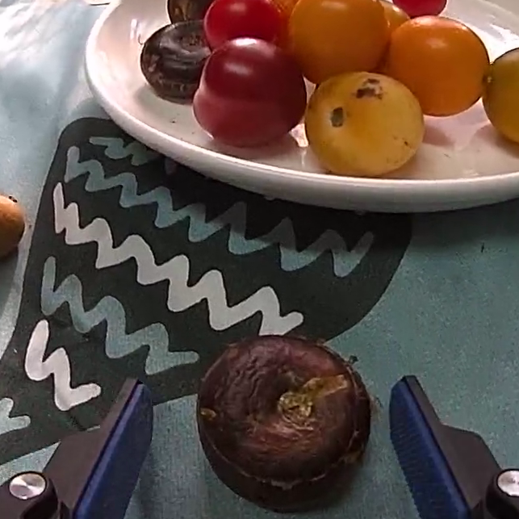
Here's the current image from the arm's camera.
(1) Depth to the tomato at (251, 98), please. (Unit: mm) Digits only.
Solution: 161
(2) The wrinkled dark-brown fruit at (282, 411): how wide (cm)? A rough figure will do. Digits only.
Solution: 4
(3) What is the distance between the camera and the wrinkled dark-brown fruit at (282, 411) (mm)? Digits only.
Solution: 109
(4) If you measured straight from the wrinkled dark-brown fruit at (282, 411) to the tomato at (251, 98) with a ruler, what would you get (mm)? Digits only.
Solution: 104
